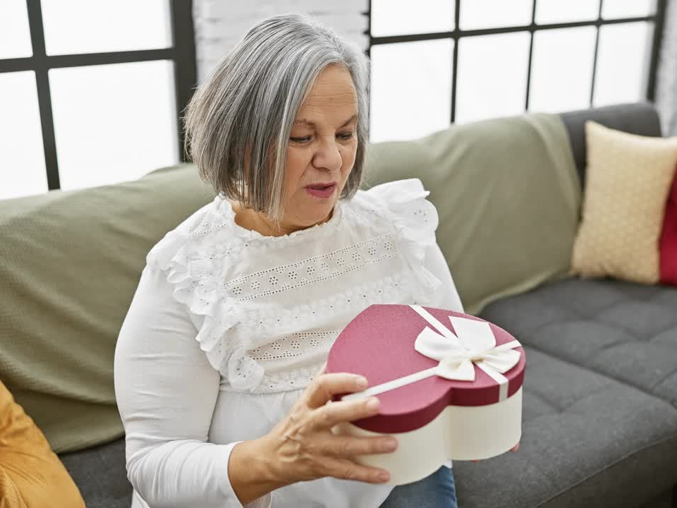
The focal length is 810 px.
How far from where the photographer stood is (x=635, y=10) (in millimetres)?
3423

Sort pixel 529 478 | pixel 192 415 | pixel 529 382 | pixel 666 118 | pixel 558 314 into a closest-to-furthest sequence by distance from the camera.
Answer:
pixel 192 415 → pixel 529 478 → pixel 529 382 → pixel 558 314 → pixel 666 118

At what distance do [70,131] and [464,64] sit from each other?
1494 mm

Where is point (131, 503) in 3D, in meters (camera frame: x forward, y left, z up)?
(1.49, 0.38, -0.46)

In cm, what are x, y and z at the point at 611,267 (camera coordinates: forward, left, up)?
(247, -83, -4)

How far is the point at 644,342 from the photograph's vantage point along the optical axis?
2.10 metres

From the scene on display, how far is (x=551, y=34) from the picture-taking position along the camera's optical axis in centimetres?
323

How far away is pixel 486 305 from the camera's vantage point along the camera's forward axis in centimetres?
236

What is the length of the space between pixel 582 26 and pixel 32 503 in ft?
9.23

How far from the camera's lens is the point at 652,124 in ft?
9.04

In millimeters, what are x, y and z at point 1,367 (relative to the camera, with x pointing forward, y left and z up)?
(1557, 643, -218)

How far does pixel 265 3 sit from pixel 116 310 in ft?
3.40

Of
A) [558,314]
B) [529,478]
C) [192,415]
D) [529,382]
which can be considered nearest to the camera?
[192,415]

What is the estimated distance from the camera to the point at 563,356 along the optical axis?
2095 millimetres

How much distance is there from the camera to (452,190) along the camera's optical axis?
226 cm

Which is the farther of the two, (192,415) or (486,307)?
(486,307)

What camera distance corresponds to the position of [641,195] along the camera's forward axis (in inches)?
94.4

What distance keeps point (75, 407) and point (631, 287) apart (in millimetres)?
1632

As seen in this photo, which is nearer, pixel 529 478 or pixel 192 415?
pixel 192 415

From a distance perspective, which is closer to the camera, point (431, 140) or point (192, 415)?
point (192, 415)

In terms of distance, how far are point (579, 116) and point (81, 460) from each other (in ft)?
5.99

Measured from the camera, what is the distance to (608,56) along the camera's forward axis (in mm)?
3453

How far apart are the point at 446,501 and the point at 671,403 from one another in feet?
2.64
